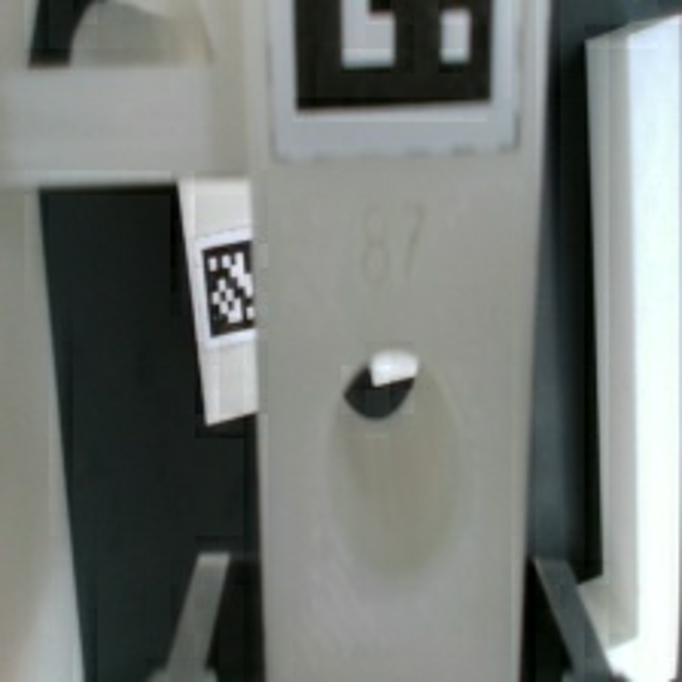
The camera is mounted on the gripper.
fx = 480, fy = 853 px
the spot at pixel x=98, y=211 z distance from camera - 21 cm.
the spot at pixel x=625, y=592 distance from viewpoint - 23 cm.
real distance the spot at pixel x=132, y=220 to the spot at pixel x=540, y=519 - 21 cm.
